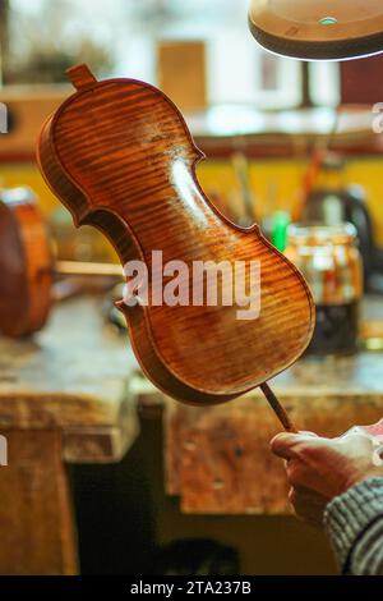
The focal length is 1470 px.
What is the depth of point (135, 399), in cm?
191.0
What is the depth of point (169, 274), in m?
1.256
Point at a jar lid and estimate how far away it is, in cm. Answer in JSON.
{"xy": [322, 234], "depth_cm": 191.5}
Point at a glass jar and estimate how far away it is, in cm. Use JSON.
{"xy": [330, 283], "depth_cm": 190.7}
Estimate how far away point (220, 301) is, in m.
1.269
